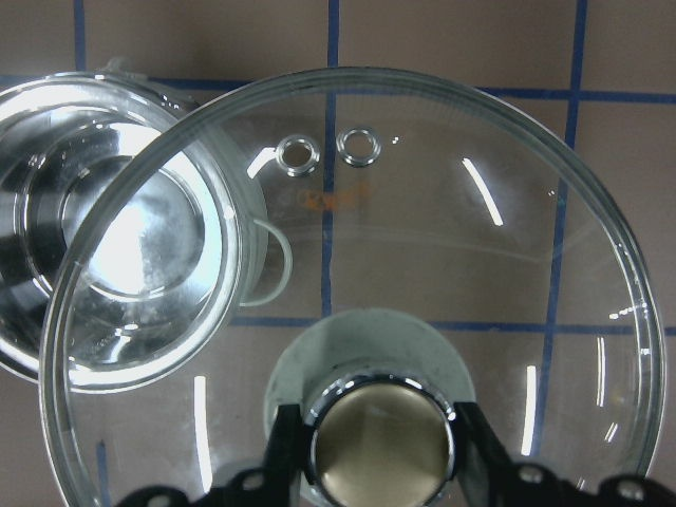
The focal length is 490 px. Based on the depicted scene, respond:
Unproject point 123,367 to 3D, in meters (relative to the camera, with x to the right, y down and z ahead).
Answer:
(-0.173, 0.090, 0.391)

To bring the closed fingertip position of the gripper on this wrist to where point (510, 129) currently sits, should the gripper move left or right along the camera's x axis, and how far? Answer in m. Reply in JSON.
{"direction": "right", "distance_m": 0.058}

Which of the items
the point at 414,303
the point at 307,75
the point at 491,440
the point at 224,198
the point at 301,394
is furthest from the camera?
the point at 414,303

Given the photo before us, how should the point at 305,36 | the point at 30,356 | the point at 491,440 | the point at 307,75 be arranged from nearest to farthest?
the point at 491,440, the point at 307,75, the point at 30,356, the point at 305,36

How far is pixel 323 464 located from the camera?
13.5 cm

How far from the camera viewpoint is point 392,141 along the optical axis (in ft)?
1.40

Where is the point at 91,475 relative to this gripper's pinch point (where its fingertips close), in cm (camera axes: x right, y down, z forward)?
(-10.9, 3.0, 3.2)

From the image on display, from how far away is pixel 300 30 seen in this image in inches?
18.31

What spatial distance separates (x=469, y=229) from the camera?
0.47 m

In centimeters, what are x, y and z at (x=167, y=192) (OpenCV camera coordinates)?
(-15.9, -5.6, 45.3)

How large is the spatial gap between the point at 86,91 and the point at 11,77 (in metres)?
0.19

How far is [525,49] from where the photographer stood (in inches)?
18.41

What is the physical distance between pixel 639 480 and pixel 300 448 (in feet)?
0.28

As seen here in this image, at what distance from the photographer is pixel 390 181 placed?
0.45m

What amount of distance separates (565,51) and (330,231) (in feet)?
0.93

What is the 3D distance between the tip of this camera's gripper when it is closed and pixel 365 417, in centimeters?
2.7

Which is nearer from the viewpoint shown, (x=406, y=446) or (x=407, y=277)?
(x=406, y=446)

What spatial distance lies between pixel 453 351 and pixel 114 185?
13.8 centimetres

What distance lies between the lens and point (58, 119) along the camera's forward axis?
0.38 meters

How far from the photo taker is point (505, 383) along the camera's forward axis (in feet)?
1.63

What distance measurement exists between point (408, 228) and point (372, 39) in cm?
18.3

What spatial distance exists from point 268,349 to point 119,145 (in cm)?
24.5

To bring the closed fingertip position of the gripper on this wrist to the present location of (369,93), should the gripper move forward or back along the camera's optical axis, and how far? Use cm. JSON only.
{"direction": "forward", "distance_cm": 3.3}

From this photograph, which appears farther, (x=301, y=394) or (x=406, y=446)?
(x=301, y=394)

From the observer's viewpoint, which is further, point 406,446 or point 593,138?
point 593,138

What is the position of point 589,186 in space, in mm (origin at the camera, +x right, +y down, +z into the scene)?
(100, -27, 197)

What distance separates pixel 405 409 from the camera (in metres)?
0.14
